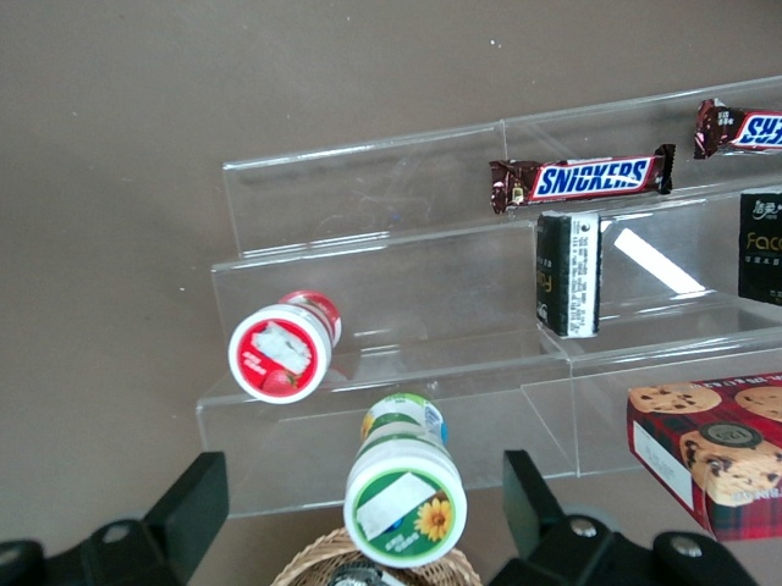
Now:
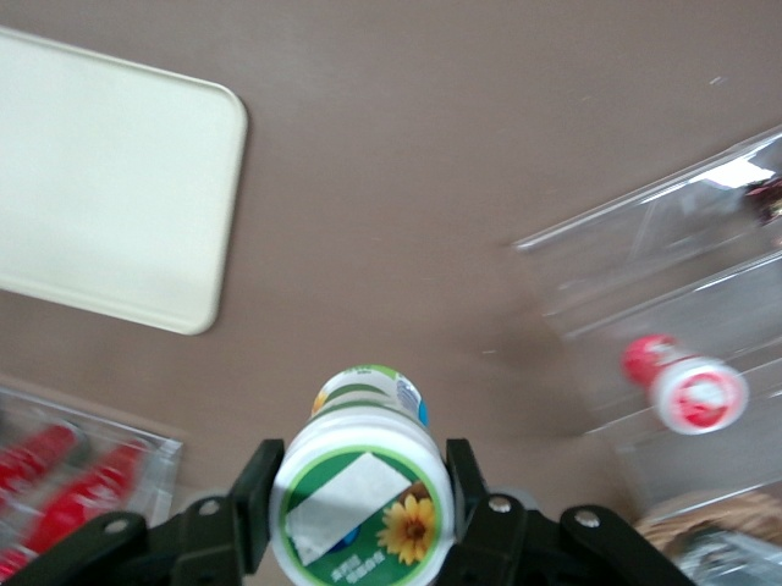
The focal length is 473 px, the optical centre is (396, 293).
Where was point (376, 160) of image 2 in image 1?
[92, 18]
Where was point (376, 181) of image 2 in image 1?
[88, 43]
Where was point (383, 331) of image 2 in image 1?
[60, 229]
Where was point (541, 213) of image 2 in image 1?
[272, 138]
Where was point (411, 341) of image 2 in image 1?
[91, 250]
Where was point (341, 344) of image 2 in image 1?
[6, 232]
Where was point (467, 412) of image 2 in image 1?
[142, 355]
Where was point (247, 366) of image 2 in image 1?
out of view
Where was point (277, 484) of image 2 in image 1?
moved
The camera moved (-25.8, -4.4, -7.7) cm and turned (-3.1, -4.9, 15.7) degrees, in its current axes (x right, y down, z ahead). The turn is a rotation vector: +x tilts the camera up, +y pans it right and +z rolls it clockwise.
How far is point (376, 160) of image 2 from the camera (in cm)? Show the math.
Same point in image 1: (92, 18)
Lens distortion: small
With the camera's turn undone = (92, 18) rotated by (3.1, 4.9, -15.7) degrees = (75, 85)
Shift in x = 75 - 376 = -301 px
Pixels from centre = 75 - 396 = -321 px
Depth = (focal length · move right - pixels from centre · move ahead) / shift = (473 · (-25.8) - (-321) · (-7.7)) / (-301) = (-12203.4 - 2471.7) / (-301) = -14675.1 / (-301) = 48.8 cm
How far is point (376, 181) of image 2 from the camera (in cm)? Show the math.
Same point in image 1: (88, 43)
Lens distortion: small
With the camera's turn undone = (88, 43) rotated by (3.1, 4.9, -15.7) degrees = (79, 110)
Shift in x = 79 - 376 = -297 px
Pixels from centre = 79 - 396 = -317 px
Depth = (focal length · move right - pixels from centre · move ahead) / shift = (473 · (-25.8) - (-317) · (-7.7)) / (-297) = (-12203.4 - 2440.9) / (-297) = -14644.3 / (-297) = 49.3 cm
